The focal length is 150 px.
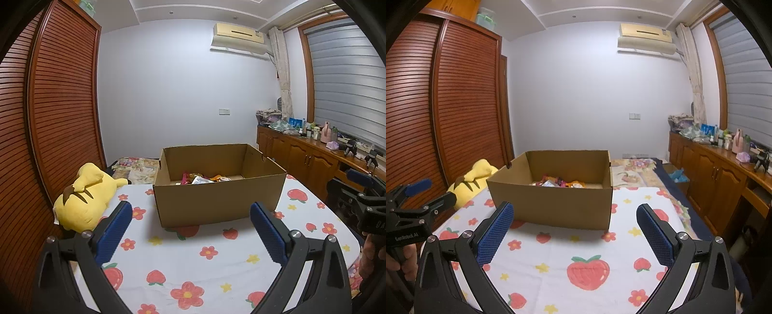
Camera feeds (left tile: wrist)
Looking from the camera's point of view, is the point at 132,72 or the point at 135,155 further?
the point at 135,155

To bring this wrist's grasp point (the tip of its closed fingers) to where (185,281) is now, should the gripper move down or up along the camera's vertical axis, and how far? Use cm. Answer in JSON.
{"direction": "down", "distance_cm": 17.9}

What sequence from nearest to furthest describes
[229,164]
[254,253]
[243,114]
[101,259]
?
[101,259]
[254,253]
[229,164]
[243,114]

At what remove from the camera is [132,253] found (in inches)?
9.78

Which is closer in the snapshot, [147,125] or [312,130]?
[312,130]

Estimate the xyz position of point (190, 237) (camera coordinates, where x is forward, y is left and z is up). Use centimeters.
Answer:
(29.8, 0.4, -17.1)

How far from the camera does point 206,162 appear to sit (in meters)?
0.52

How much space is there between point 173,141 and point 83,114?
144.6cm

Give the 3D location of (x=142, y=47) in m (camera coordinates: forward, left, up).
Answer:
(1.607, 0.717, 1.632)

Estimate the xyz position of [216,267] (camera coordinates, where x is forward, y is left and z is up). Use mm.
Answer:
(223, -46, -200)

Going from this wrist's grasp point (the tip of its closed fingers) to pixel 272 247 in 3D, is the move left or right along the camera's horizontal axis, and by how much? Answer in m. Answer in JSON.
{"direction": "right", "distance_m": 0.049}

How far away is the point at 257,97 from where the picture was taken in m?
2.06

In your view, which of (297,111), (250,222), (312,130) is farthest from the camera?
(297,111)

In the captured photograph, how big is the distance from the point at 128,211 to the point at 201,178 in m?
0.37

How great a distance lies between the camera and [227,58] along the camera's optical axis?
1.81 m

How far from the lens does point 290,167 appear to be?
4.977ft

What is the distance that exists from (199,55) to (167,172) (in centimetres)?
201.7

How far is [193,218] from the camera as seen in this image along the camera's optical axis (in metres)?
0.32

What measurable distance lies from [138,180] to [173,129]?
1.22 metres

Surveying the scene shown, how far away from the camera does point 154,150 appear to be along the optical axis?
7.240 feet

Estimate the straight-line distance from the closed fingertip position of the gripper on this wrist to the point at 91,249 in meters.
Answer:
0.09

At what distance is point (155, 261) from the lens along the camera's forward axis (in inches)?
9.27

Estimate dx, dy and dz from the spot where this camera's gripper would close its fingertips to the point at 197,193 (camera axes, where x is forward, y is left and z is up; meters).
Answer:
(0.156, -0.012, -0.031)

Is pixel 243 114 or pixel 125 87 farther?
pixel 243 114

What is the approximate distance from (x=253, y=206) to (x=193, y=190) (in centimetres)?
18.6

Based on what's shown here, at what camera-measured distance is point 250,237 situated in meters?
0.28

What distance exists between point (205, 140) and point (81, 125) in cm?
173.3
